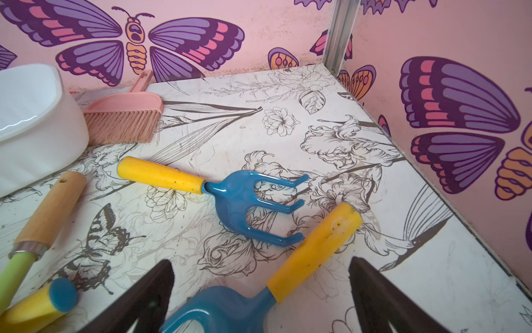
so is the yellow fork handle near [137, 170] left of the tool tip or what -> yes
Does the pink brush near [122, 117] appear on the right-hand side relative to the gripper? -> no
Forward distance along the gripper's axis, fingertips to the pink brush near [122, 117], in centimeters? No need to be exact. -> About 22 centimeters along the axis.
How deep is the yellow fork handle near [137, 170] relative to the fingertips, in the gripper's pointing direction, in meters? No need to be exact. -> About 0.12 meters along the axis.
